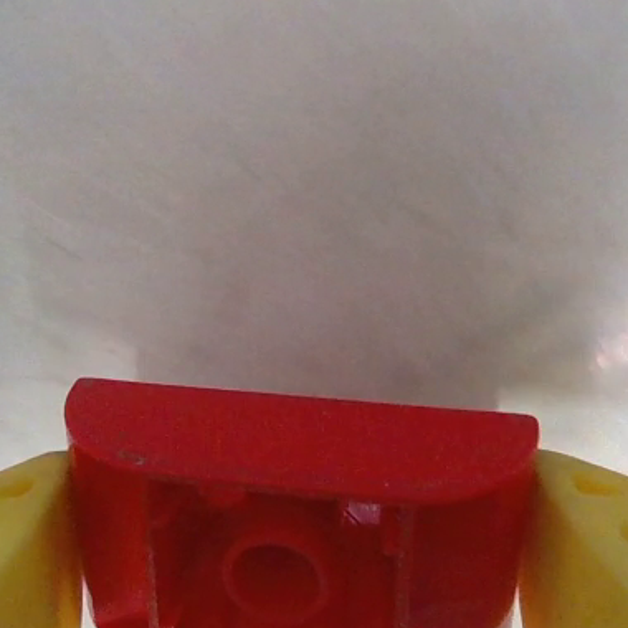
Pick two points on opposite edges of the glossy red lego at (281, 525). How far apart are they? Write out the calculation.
Physical span ≈ 5.5 cm
Edge pixels: (74, 508), (519, 545)
Span in pixels = √((519 - 74)² + (545 - 508)²) = 447 px
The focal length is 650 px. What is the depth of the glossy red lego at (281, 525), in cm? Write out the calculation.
Depth = focal length · physical span / span in pixels = 650 · 5.5 / 447 = 8.0 cm
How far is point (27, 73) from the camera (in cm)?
10.6
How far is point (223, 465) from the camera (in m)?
0.073
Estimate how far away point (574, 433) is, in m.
0.108
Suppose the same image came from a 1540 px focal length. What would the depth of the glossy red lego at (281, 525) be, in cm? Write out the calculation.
Depth = focal length · physical span / span in pixels = 1540 · 5.5 / 447 = 18.9 cm
